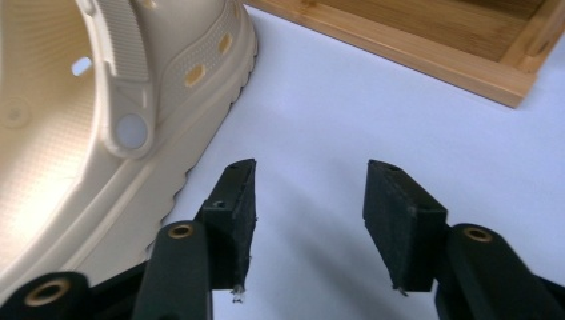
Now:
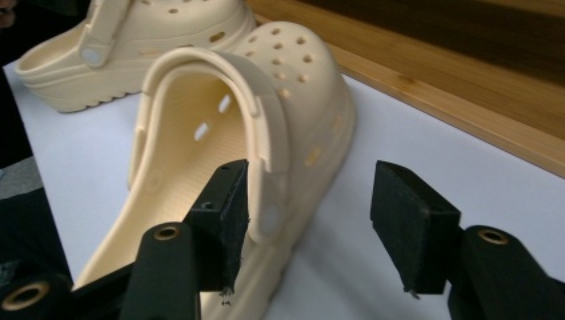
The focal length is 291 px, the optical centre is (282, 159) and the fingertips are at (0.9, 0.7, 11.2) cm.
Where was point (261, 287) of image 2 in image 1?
[141, 208]
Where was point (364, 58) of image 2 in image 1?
out of view
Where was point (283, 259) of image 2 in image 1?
[175, 184]
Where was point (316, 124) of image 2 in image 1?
[195, 41]
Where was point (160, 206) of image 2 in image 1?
[29, 142]
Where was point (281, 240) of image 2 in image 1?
[158, 159]
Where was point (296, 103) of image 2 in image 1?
[166, 16]
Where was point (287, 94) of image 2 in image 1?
[154, 5]
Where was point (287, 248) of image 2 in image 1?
[177, 173]
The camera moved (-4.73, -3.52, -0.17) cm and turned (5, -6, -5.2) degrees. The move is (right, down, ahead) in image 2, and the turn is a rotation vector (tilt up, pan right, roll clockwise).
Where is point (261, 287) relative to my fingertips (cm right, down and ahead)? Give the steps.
Same point in image 1: (141, 208)
Lens distortion: small
With the camera's turn undone = (141, 208) rotated by (-5, 6, 5.2) degrees = (170, 220)
Parallax in x = 170 − 261 = -91 px
Pixels from centre = 170 − 282 = -112 px
Depth = (focal length × move right − pixels from centre × move ahead) / parallax = (291 × (-4.73) − (-112) × (-0.17)) / (-91) = (-1376.43 − 19.04) / (-91) = -1395.47 / (-91) = 15.3 cm
Right of the camera = (x − centre x) × depth / focal length = (261 − 282) × 15.3 / 291 = -1.1 cm
Down from the camera = (y − centre y) × depth / focal length = (287 − 159) × 15.3 / 291 = 6.7 cm
Offset = (right, down, depth) − fingertips = (-1.1, 6.7, 15.3) − (0.9, 0.7, 11.2) = (-2.0, 6.0, 4.1) cm
Would closing now pinch that exact spot? no
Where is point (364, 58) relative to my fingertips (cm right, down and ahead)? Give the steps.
Same point in image 1: out of view, so can't triangulate
Depth ≈ 27.2 cm
Right of the camera ≈ 7.8 cm
Down from the camera ≈ -9.6 cm
Offset = (right, down, depth) − fingertips = (7.8, -9.6, 27.2) − (0.9, 0.7, 11.2) = (6.9, -10.3, 16.0) cm
Would closing now pinch that exact spot? no
